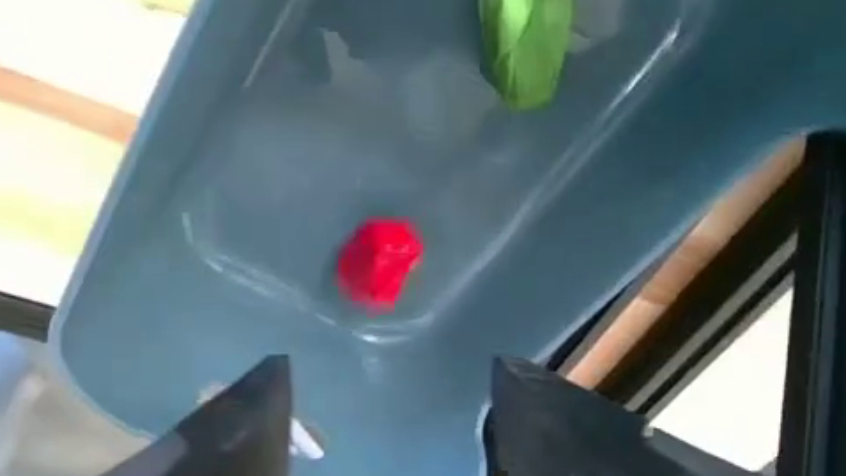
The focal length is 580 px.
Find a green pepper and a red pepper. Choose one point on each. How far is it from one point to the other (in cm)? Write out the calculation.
Green pepper: pixel (526, 27), depth ~ 16.1 cm
Red pepper: pixel (379, 257), depth ~ 21.2 cm
Offset in the image plane ~ 7.4 cm
Depth offset = 21.2 - 16.1 = 5.1 cm
Total distance = sqrt(offset in the image plane**2 + depth offset**2) = sqrt(7.4**2 + 5.1**2) = 9.0 cm
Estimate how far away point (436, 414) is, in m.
0.226
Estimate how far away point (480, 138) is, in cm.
19.9
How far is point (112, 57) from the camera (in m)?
0.183
